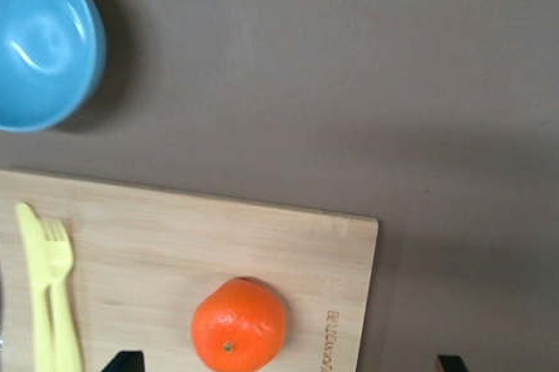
Question: Between saying the wooden cutting board near (165, 254) is on the photo's right and saying it is on the photo's left, which is the mistake, the first or the second?
[A] the first
[B] the second
Answer: [A] the first

Question: If this picture were projected onto a translucent screen, which side would the wooden cutting board near (165, 254) be on for someone watching from behind it: right or left?
[A] left
[B] right
Answer: [B] right

